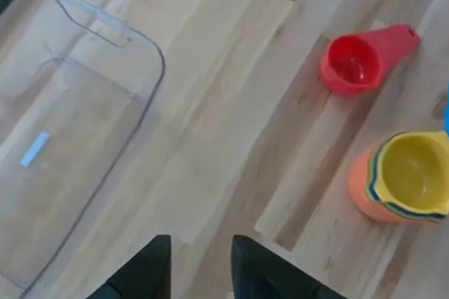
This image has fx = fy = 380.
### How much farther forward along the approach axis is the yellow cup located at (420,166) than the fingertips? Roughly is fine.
Roughly 23 centimeters

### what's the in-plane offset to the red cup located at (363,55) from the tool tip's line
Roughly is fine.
19 centimeters right / 5 centimeters up

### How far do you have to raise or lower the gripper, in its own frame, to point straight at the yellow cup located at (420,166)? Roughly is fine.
4 centimeters down

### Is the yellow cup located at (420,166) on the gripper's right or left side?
Right

